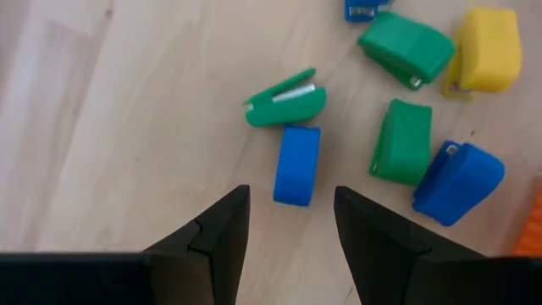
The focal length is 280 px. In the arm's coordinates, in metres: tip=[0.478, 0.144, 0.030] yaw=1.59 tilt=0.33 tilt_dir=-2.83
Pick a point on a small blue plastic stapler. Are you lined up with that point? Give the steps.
Small blue plastic stapler: pixel (297, 165)
Where the gripper would land: (296, 192)
Error right in the picture ~ 0.001 m
Error up in the picture ~ 0.012 m
Picture right, in the arm's axes = (cos(yaw), sin(yaw)) = (cos(1.59), sin(1.59)) = (-0.019, 1.000)
Picture up, in the arm's axes = (-sin(yaw), cos(yaw)) = (-1.000, -0.019)
Move = error right * picture right + error up * picture up = 0.001 * (-0.019, 1.000) + 0.012 * (-1.000, -0.019) = (-0.012, 0.001) m
Goal = tip + move = (0.478, 0.144) + (-0.012, 0.001) = (0.466, 0.145) m
Distance to move = sqrt((-0.012)**2 + 0.001**2) = 0.012 m
Lined up (within 0.02 m)? 0.012 < 0.02, so yes
